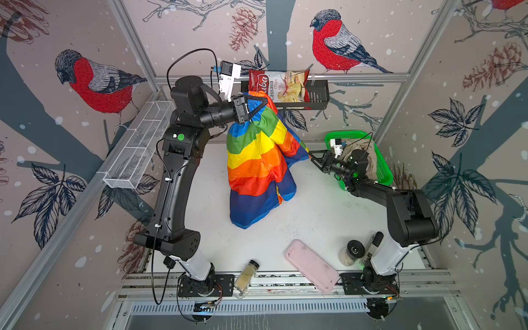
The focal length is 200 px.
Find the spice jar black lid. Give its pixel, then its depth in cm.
(242, 283), 72.3 cm
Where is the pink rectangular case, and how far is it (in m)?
(325, 279), 0.735 m
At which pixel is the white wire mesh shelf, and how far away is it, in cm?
(126, 171), 71.2 cm
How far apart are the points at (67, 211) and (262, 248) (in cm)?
64.1
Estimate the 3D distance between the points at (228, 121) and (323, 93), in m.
0.622
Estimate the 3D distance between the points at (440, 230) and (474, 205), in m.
0.191
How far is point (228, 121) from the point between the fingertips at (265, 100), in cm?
12.3
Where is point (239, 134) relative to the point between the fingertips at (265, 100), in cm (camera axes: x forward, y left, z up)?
6.9, 8.3, -8.6
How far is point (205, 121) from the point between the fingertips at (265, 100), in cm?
17.4
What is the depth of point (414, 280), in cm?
76.5
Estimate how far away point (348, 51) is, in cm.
90.7
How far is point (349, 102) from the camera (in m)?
1.109
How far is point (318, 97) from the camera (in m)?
0.973
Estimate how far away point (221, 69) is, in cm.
48.0
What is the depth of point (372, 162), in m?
1.005
